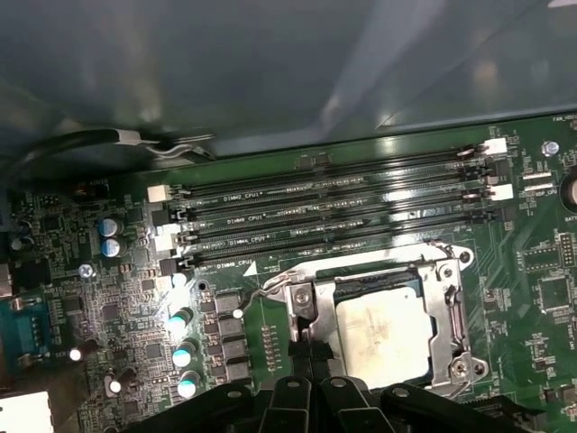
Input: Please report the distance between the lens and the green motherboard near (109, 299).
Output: 16.4 cm
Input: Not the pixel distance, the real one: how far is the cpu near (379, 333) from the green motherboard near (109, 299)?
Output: 12.6 cm
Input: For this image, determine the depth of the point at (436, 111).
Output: 14.6 cm
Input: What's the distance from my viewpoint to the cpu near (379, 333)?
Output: 16.4 cm
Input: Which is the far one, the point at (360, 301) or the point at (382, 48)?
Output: the point at (360, 301)
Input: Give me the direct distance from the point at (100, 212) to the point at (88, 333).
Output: 5.6 cm
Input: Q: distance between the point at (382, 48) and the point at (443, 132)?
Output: 10.5 cm
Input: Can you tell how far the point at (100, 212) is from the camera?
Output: 16.4 cm
